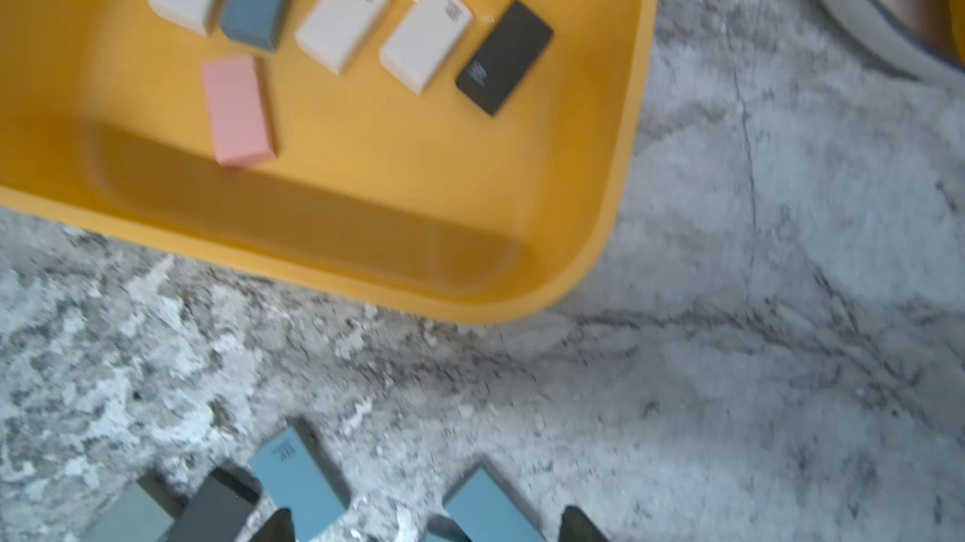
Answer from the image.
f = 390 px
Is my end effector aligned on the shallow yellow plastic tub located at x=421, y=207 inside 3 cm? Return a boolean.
false
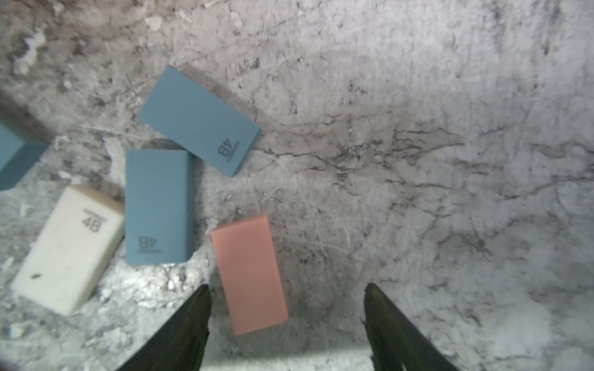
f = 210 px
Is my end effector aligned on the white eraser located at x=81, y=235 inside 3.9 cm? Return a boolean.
false
